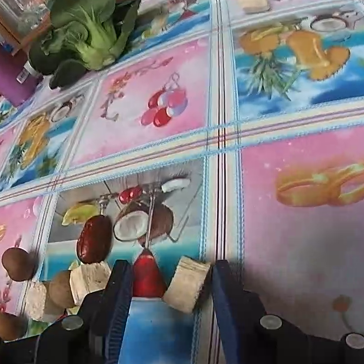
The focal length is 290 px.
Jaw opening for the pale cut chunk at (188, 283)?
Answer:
Maybe 1.4 centimetres.
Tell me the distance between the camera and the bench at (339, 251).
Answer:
10.6 centimetres or so.
